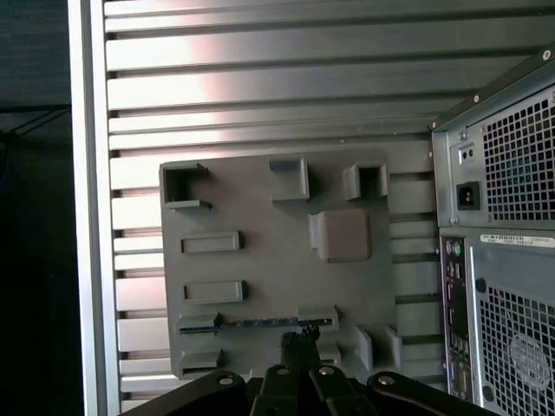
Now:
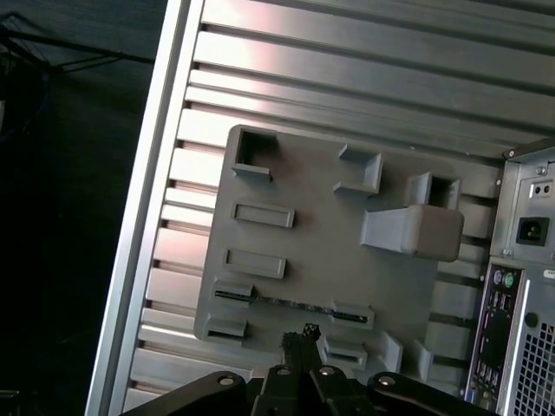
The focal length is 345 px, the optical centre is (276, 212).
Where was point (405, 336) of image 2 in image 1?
[375, 326]
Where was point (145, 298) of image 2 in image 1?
[118, 351]
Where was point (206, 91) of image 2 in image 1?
[128, 136]
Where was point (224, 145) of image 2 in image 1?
[157, 184]
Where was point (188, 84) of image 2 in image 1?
[109, 134]
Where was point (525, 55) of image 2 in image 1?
[425, 26]
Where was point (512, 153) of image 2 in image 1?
[434, 124]
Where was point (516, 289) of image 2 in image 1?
[463, 257]
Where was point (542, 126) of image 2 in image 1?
[459, 89]
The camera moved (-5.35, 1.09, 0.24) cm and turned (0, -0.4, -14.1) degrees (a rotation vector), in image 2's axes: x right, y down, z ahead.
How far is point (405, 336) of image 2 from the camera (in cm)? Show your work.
In image 1: (375, 326)
Lens distortion: small
Without the rotation = (375, 326) rotated by (0, 0.4, 14.1) degrees = (347, 347)
Disparity in x = 347 - 405 = -58 px
Pixels from centre = 347 - 276 = 71 px
Depth = (focal length × move right - pixels from centre × move ahead) / disparity = (345 × (-5.35) - 71 × 0.24) / (-58) = (-1845.75 - 17.04) / (-58) = -1862.79 / (-58) = 32.1 cm
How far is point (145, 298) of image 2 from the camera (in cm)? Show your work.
In image 1: (118, 351)
Lens distortion: small
Without the rotation = (118, 351) rotated by (0, 0.4, 14.1) degrees = (92, 308)
Disparity in x = 92 - 145 = -53 px
Pixels from centre = 92 - 276 = -184 px
Depth = (focal length × move right - pixels from centre × move ahead) / disparity = (345 × (-5.35) - (-184) × 0.24) / (-53) = (-1845.75 - (-44.16)) / (-53) = -1801.59 / (-53) = 34.0 cm
